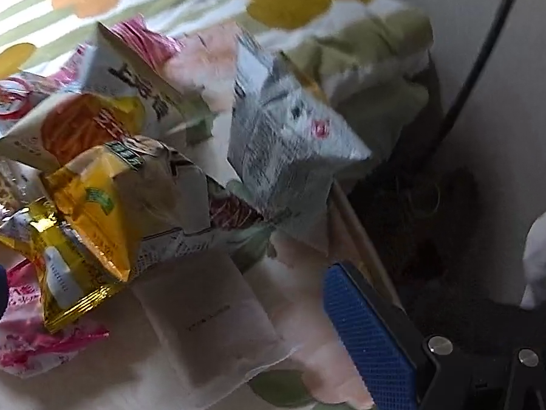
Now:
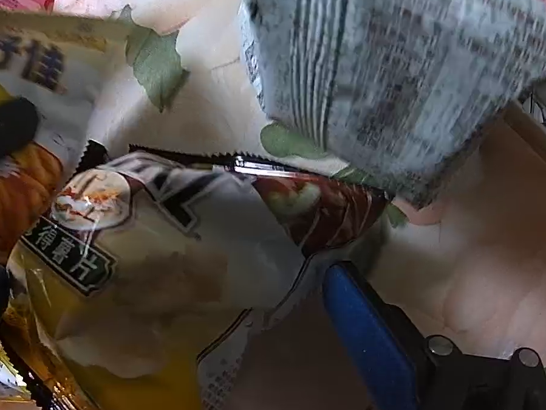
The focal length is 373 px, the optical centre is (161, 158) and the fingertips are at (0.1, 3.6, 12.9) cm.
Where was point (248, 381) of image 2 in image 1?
[152, 281]
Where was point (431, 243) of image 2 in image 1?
[282, 276]
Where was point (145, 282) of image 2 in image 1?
[148, 181]
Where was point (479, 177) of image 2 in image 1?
[326, 254]
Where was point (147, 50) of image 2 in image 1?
[198, 113]
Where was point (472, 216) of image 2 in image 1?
[312, 275]
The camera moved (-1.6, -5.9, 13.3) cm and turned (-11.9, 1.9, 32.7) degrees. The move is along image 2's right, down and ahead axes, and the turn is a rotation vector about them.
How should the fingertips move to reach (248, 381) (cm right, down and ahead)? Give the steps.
Same point in image 1: (152, 281)
Lens distortion: too large to triangulate
Depth by eye ≈ 14.9 cm
Right of the camera ≈ 4.0 cm
Down from the camera ≈ 10.4 cm
From the fingertips = (right, down, depth) - fingertips = (4.0, 10.4, 14.9) - (0.1, 3.6, 12.9) = (3.9, 6.8, 2.0) cm
Would the fingertips close on that exact spot? no
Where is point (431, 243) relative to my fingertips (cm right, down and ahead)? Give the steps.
Same point in image 1: (282, 276)
Lens distortion: too large to triangulate
Depth by eye ≈ 12.3 cm
Right of the camera ≈ 11.3 cm
Down from the camera ≈ 3.6 cm
From the fingertips = (right, down, depth) - fingertips = (11.3, 3.6, 12.3) - (0.1, 3.6, 12.9) = (11.2, 0.0, -0.6) cm
Would the fingertips close on that exact spot? no
